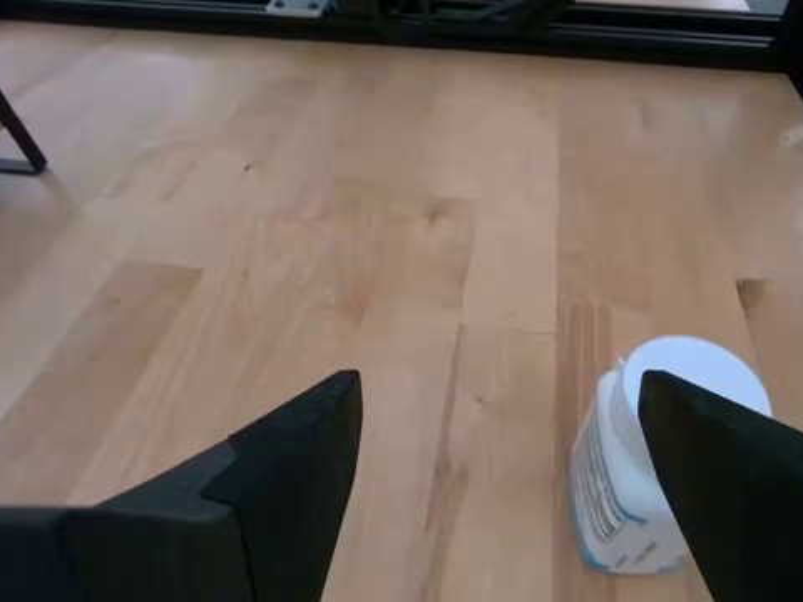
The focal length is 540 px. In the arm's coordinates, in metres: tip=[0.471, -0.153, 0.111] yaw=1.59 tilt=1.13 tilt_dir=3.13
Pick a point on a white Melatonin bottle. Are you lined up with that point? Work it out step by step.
White Melatonin bottle: at (616, 477)
Where the gripper would land if lowered straight down: (461, 581)
Offset right in the picture ≈ 0.041 m
Offset up in the picture ≈ 0.010 m
Picture right, in the arm's axes = (cos(yaw), sin(yaw)) = (cos(1.59), sin(1.59)) = (-0.019, 1.000)
Picture up, in the arm's axes = (-sin(yaw), cos(yaw)) = (-1.000, -0.019)
Move = offset right × picture right + offset up × picture up = 0.041 × (-0.019, 1.000) + 0.010 × (-1.000, -0.019) = (-0.011, 0.041) m
Target = tip + move = (0.471, -0.153) + (-0.011, 0.041) = (0.460, -0.112) m
Distance to move = √((-0.011)² + 0.041²) = 0.042 m
Lined up (within 0.02 m)? 0.042 ≥ 0.02, so no
